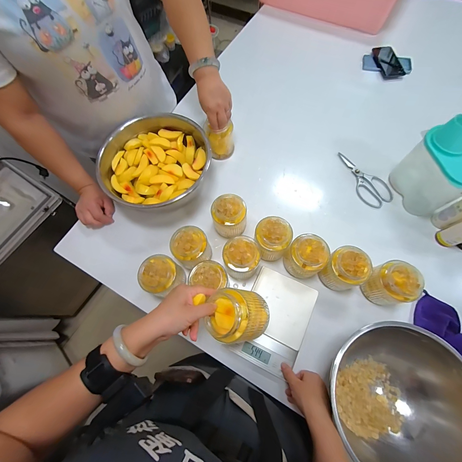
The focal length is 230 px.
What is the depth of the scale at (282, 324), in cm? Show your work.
Edge pixels: (291, 277), (257, 365)
Physical size across the view ~ 21.6 cm
Size in pixels = sqrt((291 - 257)**2 + (365 - 277)**2) = 94 px
Distance = focal length * physical size / size in pixels = 230 * 21.6 / 94 = 52.9 cm
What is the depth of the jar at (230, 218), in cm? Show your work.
Edge pixels: (228, 193), (228, 238)
Physical size across the view ~ 11.3 cm
Size in pixels = 238 - 193 = 45 px
Distance = focal length * physical size / size in pixels = 230 * 11.3 / 45 = 57.8 cm
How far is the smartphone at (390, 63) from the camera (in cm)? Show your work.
Edge pixels: (379, 47), (396, 78)
Physical size across the view ~ 13.4 cm
Size in pixels = sqrt((396 - 379)**2 + (78 - 47)**2) = 35 px
Distance = focal length * physical size / size in pixels = 230 * 13.4 / 35 = 88.1 cm
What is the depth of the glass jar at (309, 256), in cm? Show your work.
Edge pixels: (283, 256), (329, 256)
Physical size across the view ~ 10.7 cm
Size in pixels = 329 - 283 = 46 px
Distance = focal length * physical size / size in pixels = 230 * 10.7 / 46 = 53.5 cm
